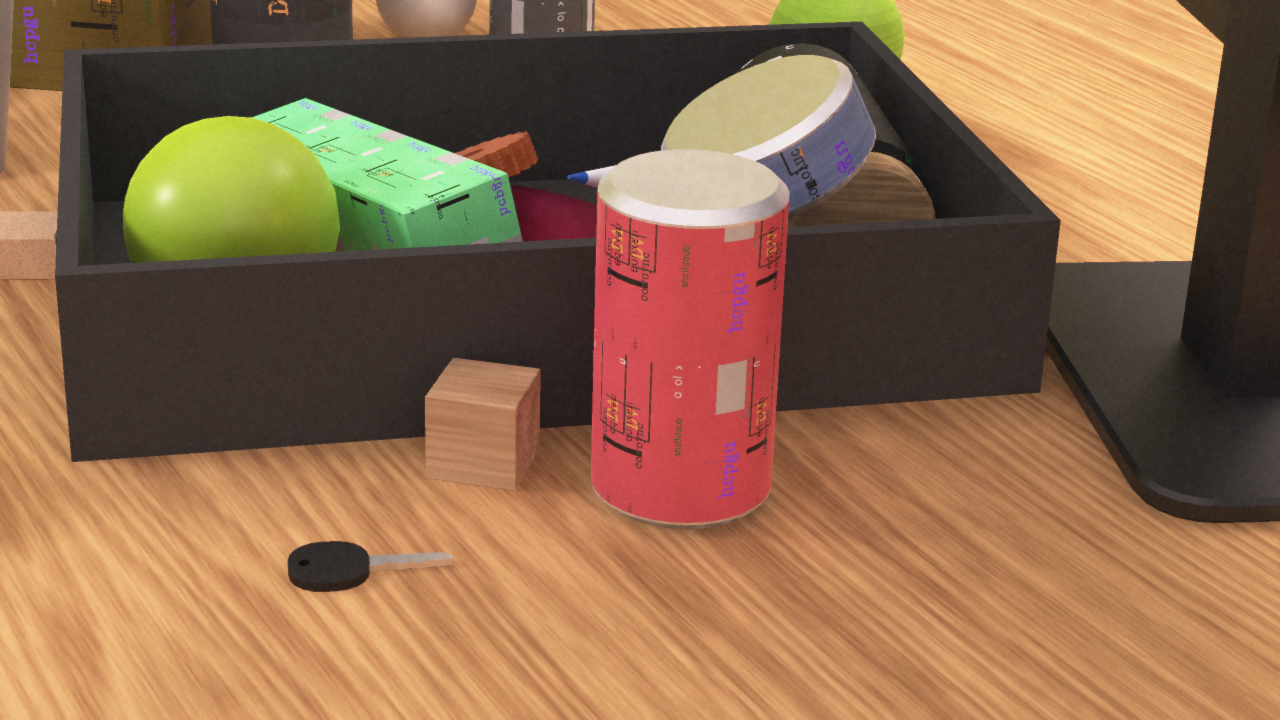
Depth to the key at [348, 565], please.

Approximately 76.9 centimeters.

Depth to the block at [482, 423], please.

Approximately 81.7 centimeters.

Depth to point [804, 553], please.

Approximately 79.3 centimeters.

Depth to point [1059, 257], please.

Approximately 104.1 centimeters.

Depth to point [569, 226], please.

Approximately 102.0 centimeters.

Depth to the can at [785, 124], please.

Approximately 90.0 centimeters.

